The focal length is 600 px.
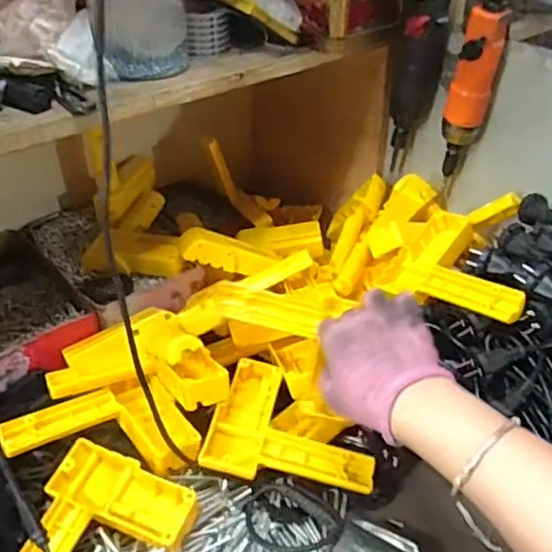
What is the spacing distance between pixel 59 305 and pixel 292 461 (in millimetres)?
316

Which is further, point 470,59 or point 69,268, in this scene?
point 69,268

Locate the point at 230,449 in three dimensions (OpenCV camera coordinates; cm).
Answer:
(-3.9, 14.9, 52.2)

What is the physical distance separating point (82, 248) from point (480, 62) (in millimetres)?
489

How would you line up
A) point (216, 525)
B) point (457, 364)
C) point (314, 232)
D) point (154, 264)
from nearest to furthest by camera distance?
point (216, 525) < point (457, 364) < point (154, 264) < point (314, 232)

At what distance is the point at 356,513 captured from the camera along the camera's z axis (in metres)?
0.53

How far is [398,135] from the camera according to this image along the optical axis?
2.312ft

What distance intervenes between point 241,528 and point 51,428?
7.28 inches

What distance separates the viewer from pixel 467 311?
21.50 inches

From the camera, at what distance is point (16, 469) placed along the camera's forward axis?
1.669ft

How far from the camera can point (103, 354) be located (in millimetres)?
591

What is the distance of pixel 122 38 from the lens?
508 mm

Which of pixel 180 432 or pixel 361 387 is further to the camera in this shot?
pixel 180 432

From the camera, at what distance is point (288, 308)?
57.2cm

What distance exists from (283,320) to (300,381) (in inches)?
2.70

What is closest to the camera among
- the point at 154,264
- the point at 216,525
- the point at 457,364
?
the point at 216,525

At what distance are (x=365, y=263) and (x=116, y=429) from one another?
31.5cm

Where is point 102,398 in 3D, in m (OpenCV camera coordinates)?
(-0.160, 0.114, 0.563)

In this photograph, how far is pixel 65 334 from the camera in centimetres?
61.0

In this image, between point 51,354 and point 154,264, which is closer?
point 51,354

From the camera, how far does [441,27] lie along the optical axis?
2.001 feet

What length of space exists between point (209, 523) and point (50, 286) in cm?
33.1

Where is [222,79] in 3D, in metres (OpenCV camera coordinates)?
(-0.048, -0.177, 0.534)
